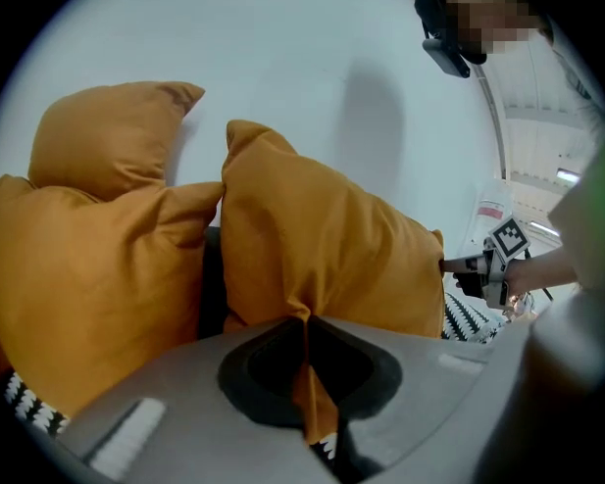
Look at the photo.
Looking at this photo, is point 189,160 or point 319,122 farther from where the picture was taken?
Point 319,122
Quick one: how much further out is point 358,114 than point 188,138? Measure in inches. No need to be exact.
Around 4 in
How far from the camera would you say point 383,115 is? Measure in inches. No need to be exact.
Around 12 in
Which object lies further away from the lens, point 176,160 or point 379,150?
Point 379,150
